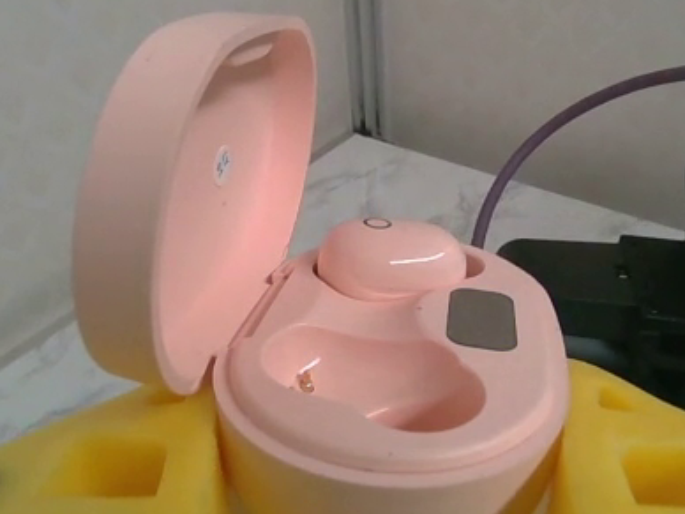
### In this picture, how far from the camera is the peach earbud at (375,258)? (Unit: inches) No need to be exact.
It's roughly 4 in from the lens.

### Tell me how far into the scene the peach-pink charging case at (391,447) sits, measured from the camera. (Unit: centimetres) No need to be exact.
6 cm from the camera.

